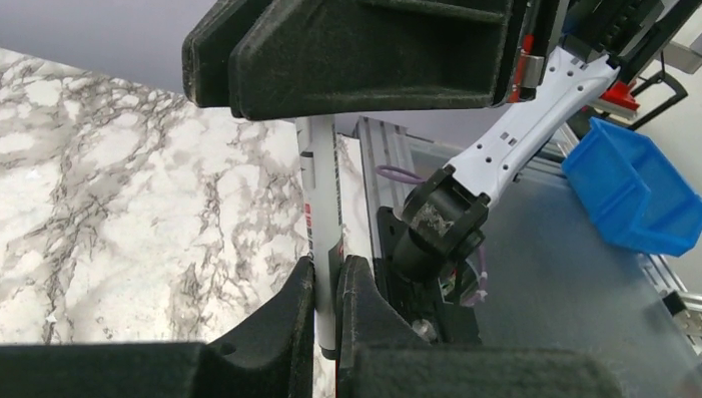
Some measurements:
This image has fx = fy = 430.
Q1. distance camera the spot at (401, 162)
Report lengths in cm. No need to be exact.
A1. Its depth is about 70 cm.

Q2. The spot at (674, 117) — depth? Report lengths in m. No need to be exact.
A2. Around 2.22 m.

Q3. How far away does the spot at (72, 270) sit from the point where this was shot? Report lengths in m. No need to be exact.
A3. Maybe 0.40 m.

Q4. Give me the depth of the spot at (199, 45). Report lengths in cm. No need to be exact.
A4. Depth: 9 cm.

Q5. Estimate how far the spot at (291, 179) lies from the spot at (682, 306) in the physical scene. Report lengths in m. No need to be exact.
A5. The distance is about 0.64 m.

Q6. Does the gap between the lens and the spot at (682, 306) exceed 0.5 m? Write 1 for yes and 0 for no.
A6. 1

